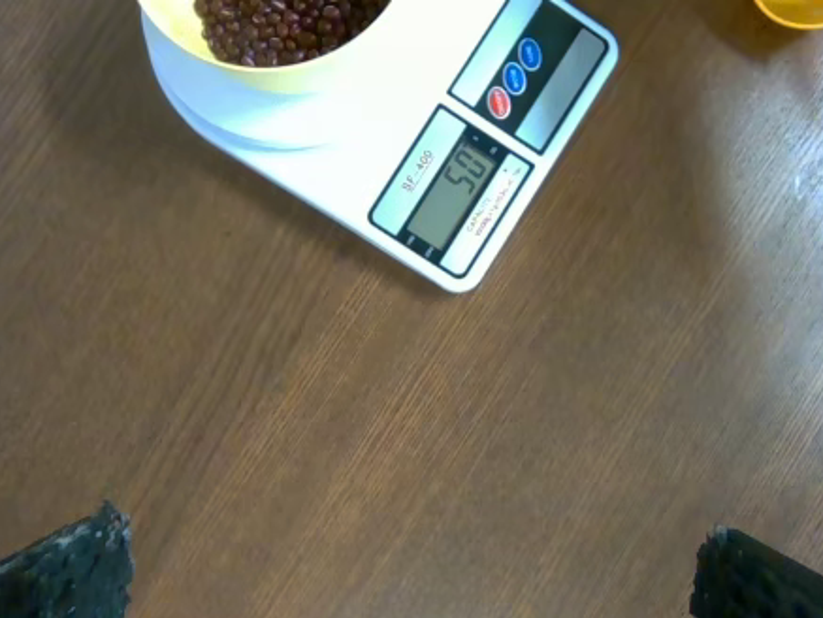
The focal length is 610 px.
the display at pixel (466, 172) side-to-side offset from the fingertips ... 2.1 centimetres to the right
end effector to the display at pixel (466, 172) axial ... 23.1 centimetres
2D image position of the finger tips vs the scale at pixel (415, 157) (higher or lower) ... lower
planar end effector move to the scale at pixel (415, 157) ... 0.3 centimetres to the left, then 2.2 centimetres up
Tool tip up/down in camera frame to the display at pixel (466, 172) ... up
